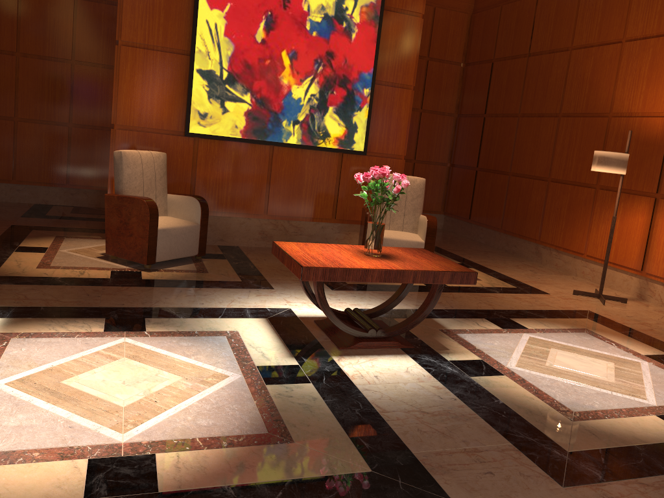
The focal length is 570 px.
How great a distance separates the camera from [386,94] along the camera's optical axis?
650 centimetres

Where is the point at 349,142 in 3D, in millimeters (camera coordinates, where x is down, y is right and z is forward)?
(-931, 198, 6391)

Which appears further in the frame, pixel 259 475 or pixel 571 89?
pixel 571 89

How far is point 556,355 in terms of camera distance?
3.87 metres

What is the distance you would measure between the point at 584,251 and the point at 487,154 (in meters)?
2.38

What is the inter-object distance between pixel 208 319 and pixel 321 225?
292 centimetres

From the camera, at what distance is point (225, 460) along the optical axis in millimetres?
2207

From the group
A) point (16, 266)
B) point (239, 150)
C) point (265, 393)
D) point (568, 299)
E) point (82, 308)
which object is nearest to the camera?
point (265, 393)

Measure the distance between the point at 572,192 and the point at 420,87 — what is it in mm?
3168

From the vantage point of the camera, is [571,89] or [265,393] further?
[571,89]

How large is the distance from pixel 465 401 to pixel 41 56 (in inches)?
269

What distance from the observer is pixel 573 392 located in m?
3.25

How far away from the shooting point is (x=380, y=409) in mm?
2778

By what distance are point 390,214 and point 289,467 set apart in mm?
4166

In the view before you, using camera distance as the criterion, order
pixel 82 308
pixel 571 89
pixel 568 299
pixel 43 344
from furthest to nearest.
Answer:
pixel 571 89
pixel 568 299
pixel 82 308
pixel 43 344

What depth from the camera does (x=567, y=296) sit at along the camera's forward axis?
18.6ft

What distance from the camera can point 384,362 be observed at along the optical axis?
3391mm

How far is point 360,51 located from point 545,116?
2.72 m

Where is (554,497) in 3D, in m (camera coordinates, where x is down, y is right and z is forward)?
(1.04, 0.85, 2.20)

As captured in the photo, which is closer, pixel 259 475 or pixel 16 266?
pixel 259 475

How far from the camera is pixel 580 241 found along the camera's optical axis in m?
6.65

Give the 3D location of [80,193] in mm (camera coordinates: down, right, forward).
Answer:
(-435, -3377, 7703)

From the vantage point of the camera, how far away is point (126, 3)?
5.47m
